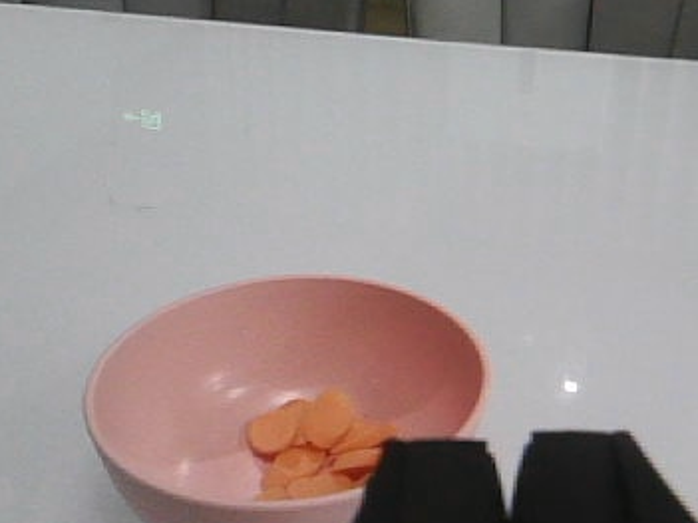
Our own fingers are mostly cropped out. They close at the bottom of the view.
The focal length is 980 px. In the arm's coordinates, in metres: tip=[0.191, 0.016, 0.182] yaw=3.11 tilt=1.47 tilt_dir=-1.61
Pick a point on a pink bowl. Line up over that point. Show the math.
Pink bowl: pixel (245, 347)
Spot straight below the gripper: (510, 512)
Gap right in the image: about -0.098 m
Gap up in the image: about 0.240 m
Image right, in the arm's axes = (cos(yaw), sin(yaw)) = (cos(3.11), sin(3.11)) = (-1.000, 0.032)
Image up, in the arm's axes = (-sin(yaw), cos(yaw)) = (-0.032, -1.000)
Move = gap right * image right + gap up * image up = -0.098 * (-1.000, 0.032) + 0.240 * (-0.032, -1.000) = (0.090, -0.243) m
Goal = tip + move = (0.191, 0.016) + (0.090, -0.243) = (0.281, -0.227) m
Distance to move = sqrt(0.090^2 + (-0.243)^2) = 0.259 m
Lined up already (within 0.02 m)? 0.259 >= 0.02, so no
